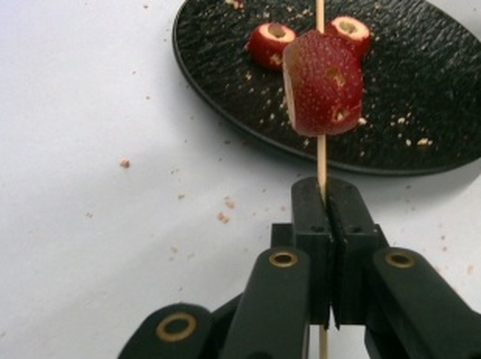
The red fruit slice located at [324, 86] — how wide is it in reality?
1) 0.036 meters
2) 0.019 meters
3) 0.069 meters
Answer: 2
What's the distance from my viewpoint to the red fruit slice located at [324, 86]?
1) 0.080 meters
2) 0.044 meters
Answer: 1
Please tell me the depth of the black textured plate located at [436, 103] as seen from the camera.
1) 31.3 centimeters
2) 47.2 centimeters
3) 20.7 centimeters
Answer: 3
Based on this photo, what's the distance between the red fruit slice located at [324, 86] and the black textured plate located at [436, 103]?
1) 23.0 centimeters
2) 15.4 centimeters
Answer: 2
